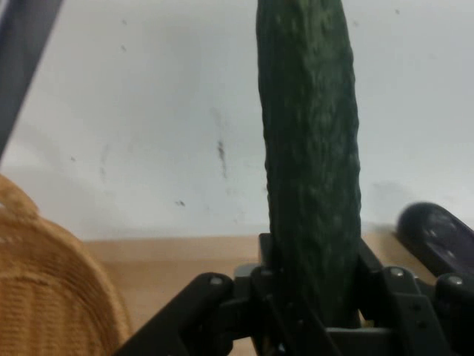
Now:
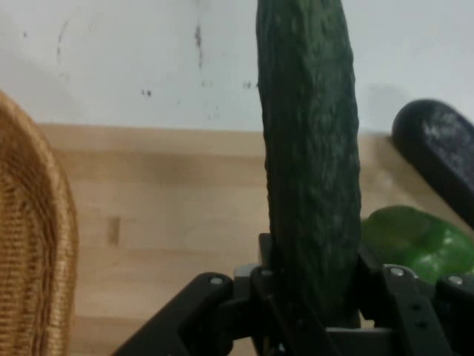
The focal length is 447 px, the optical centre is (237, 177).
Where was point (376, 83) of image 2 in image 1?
[378, 181]
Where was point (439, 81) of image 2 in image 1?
[434, 176]
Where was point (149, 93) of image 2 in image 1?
[182, 203]
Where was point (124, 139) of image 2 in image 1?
[164, 248]
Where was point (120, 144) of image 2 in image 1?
[161, 254]
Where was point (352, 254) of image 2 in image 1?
on the gripper
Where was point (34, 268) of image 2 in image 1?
out of view
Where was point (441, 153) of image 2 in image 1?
[440, 251]
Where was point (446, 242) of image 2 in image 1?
hidden
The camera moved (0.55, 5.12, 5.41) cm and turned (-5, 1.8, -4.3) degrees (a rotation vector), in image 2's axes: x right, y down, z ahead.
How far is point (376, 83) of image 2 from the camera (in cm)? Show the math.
Match in image 1: (378, 181)
Lens distortion: small
Without the rotation = (378, 181) rotated by (5, -1.8, 4.3) degrees = (364, 152)
Parallax in y = 152 - 83 = 69 px
Pixels from centre = 152 - 177 = -25 px
Depth = (focal length × move down - pixels from centre × move ahead) / parallax = (447 × 5.12 - (-25) × 5.41) / 69 = (2288.64 - (-135.25)) / 69 = 2423.89 / 69 = 35.1 cm
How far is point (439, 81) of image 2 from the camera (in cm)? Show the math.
Match in image 1: (434, 176)
Lens distortion: small
Without the rotation = (434, 176) rotated by (5, -1.8, 4.3) degrees = (419, 151)
Parallax in y = 151 - 81 = 70 px
Pixels from centre = 151 - 177 = -26 px
Depth = (focal length × move down - pixels from centre × move ahead) / parallax = (447 × 5.12 - (-26) × 5.41) / 70 = (2288.64 - (-140.66)) / 70 = 2429.3 / 70 = 34.7 cm
